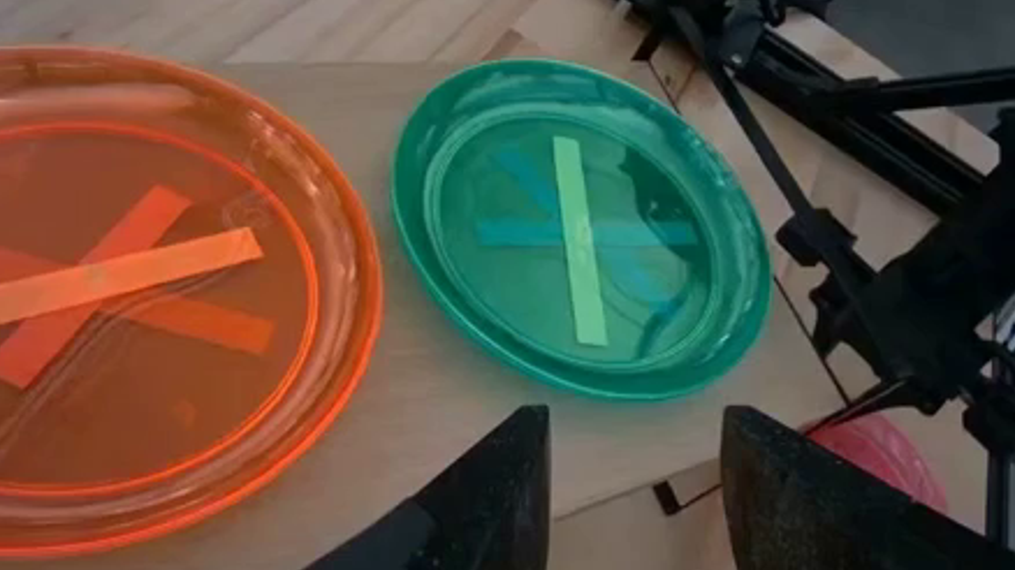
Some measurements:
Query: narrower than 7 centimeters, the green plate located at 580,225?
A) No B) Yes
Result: A
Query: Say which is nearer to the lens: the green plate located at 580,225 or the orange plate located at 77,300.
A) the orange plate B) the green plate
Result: A
